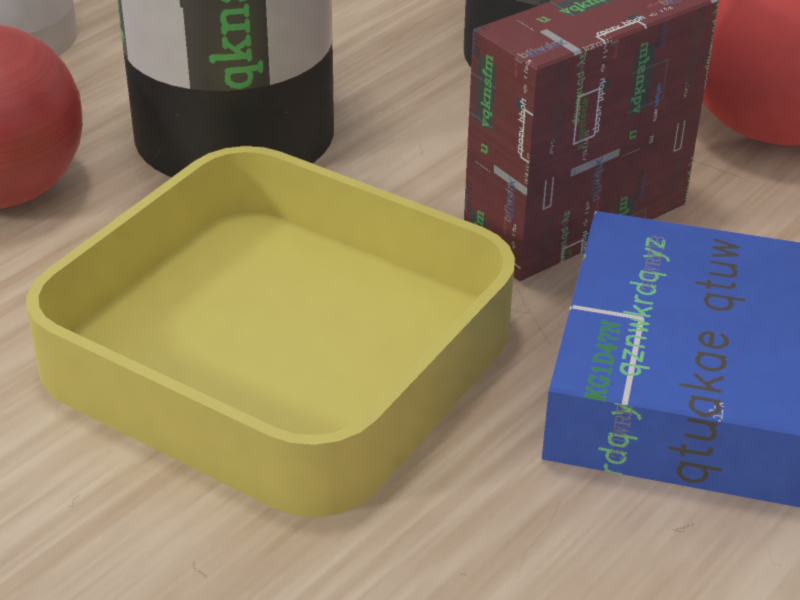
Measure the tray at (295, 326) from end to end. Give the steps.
Physical size ~ 12.4 cm
Edges: (101, 229), (453, 405)
Apparent size = sqrt((453 - 101)**2 + (405 - 229)**2) = 394 px
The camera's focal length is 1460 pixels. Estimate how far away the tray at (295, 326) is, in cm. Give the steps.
Distance = focal length * physical size / apparent size = 1460 * 12.4 / 394 = 45.9 cm
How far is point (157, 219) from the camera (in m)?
0.475
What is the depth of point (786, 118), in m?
0.518
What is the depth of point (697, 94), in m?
0.489
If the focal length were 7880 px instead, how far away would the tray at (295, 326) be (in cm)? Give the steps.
Distance = focal length * physical size / apparent size = 7880 * 12.4 / 394 = 248.0 cm
